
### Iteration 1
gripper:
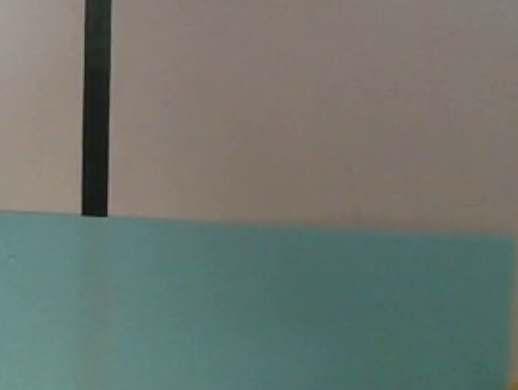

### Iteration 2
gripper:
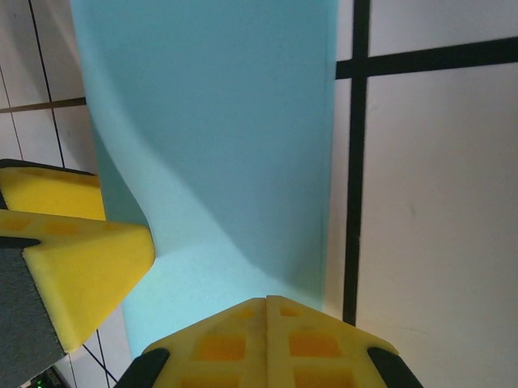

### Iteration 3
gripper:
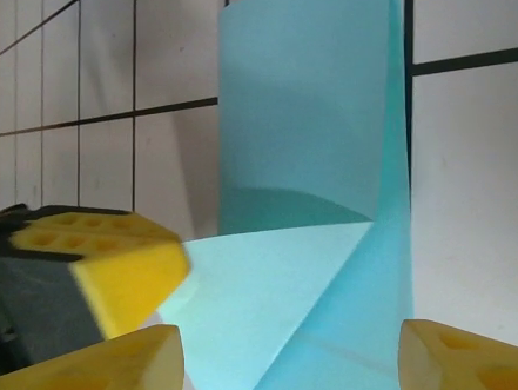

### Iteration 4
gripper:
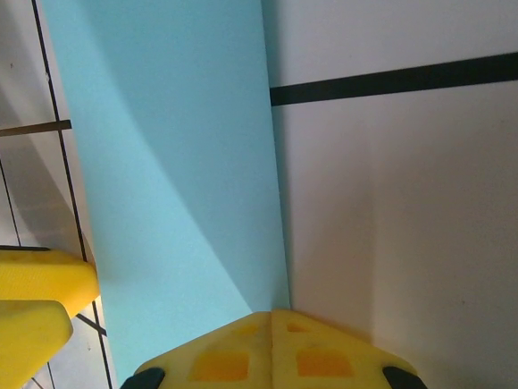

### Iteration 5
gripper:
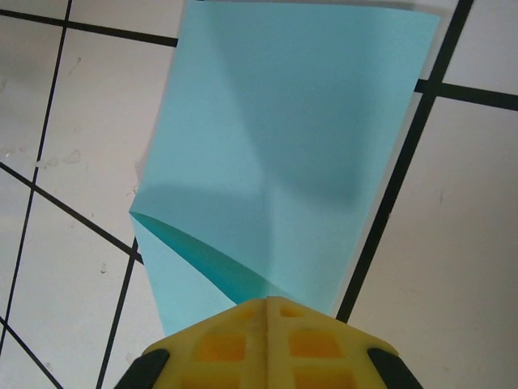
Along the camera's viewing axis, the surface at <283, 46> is 12 cm out.
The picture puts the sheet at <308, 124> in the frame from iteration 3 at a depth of 18 cm.
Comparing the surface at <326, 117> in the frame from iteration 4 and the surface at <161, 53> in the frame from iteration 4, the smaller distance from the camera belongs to the surface at <326, 117> in the frame from iteration 4.
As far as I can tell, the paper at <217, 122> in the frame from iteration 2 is 10 cm from the camera.
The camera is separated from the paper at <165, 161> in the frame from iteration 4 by 11 cm.
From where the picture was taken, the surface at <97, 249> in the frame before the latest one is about 15 cm away.
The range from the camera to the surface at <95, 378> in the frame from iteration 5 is 17 cm.
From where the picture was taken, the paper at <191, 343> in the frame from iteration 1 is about 10 cm away.
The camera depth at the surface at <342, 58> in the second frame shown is 7 cm.
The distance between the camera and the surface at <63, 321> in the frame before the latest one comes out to 12 cm.
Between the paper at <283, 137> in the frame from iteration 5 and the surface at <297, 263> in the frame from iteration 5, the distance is 5 cm.
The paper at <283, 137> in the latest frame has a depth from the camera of 12 cm.
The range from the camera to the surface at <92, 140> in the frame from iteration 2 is 17 cm.
